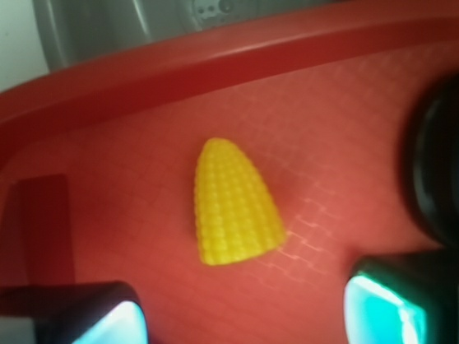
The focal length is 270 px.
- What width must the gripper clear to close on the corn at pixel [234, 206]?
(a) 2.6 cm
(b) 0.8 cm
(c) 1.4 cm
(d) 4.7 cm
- a
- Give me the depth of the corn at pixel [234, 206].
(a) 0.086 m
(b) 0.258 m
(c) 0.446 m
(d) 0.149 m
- a
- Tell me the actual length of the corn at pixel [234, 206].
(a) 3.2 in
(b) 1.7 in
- b
